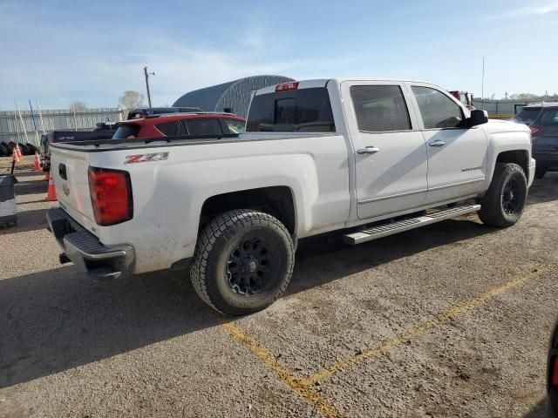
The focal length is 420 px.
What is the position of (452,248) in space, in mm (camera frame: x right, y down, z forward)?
(2052, 470, 4984)

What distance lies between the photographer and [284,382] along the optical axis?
8.58 feet

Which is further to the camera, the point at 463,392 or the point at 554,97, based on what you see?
the point at 554,97

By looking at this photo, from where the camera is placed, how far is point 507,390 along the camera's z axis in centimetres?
245

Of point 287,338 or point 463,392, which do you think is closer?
point 463,392

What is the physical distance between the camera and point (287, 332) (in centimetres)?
323

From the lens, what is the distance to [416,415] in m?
2.29

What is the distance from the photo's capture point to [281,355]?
2912 mm

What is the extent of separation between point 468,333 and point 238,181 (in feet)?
6.73

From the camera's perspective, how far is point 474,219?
6.26 m

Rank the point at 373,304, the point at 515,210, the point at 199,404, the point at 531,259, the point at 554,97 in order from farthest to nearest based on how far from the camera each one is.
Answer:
1. the point at 554,97
2. the point at 515,210
3. the point at 531,259
4. the point at 373,304
5. the point at 199,404

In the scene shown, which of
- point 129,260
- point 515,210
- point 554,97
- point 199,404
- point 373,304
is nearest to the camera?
point 199,404

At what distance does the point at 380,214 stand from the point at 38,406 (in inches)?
128

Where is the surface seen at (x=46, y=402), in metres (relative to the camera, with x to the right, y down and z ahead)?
(-1.40, 1.17, 2.53)

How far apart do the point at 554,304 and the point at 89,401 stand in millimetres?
3563

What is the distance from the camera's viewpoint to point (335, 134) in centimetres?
389

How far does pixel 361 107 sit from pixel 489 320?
88.2 inches

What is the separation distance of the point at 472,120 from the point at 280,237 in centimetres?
290

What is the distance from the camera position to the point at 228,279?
133 inches

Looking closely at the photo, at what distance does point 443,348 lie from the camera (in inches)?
114

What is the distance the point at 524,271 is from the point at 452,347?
70.8 inches

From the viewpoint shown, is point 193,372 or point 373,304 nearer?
point 193,372

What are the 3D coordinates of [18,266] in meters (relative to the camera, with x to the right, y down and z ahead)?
(-3.07, 0.68, 4.96)
